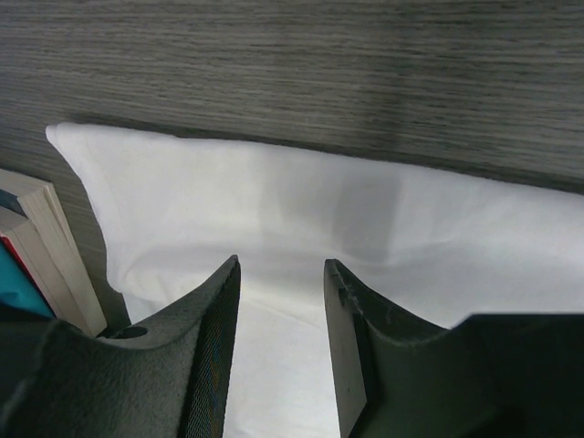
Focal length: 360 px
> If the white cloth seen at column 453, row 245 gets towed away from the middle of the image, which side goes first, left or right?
right
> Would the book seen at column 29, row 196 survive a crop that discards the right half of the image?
yes
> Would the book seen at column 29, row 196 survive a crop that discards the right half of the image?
yes
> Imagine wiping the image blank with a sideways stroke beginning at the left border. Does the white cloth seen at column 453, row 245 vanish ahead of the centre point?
no
